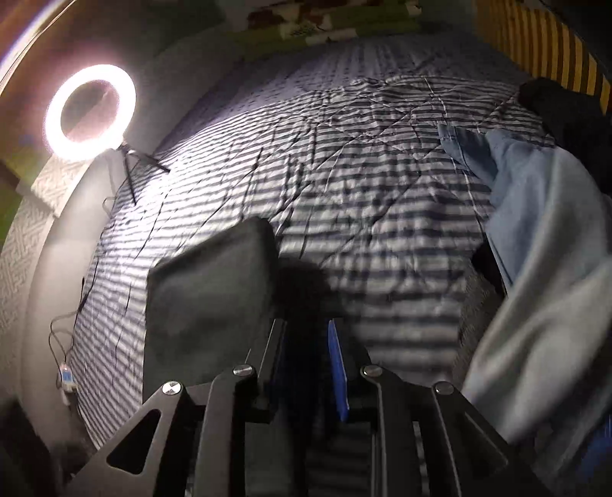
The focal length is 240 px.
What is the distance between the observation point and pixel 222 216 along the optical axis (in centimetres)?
33.5

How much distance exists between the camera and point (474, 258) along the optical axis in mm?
174

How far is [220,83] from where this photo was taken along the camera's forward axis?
0.880 m

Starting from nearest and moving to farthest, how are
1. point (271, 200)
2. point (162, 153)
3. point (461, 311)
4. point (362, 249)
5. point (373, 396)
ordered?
point (373, 396)
point (461, 311)
point (362, 249)
point (271, 200)
point (162, 153)

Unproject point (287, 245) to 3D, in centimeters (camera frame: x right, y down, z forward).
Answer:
(-2.1, -1.8, 26.2)

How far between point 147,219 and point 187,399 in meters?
0.536

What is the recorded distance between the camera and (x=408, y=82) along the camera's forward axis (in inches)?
13.50

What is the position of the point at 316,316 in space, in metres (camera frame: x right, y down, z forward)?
(0.010, 0.051, 0.215)

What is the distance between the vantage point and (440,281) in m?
0.182

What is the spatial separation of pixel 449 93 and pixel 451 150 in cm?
20.6

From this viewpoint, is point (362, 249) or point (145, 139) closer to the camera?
point (362, 249)

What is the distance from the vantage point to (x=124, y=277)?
40.2 centimetres

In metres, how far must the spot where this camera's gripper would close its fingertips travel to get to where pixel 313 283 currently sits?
0.102

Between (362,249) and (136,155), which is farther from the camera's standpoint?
(136,155)

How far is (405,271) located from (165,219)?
0.443 meters

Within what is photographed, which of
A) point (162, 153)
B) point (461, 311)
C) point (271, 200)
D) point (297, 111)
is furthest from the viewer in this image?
point (162, 153)

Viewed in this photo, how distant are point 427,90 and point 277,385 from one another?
496 millimetres

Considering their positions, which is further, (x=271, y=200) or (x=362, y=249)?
(x=271, y=200)

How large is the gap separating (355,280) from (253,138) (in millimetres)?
363

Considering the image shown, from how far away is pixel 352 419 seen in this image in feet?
0.220

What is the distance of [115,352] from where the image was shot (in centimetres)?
32.6

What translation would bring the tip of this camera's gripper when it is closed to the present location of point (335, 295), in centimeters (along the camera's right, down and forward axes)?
(2.6, -0.5, 8.8)

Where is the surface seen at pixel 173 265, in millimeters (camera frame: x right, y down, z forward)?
(-167, 5, 264)

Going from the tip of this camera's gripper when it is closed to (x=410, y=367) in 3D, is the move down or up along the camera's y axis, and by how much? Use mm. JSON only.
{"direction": "down", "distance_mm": 49}

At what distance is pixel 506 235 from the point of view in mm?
130

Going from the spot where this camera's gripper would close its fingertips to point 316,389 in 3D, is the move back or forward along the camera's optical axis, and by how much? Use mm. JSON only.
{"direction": "forward", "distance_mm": 55}

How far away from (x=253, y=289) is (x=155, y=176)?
0.616 m
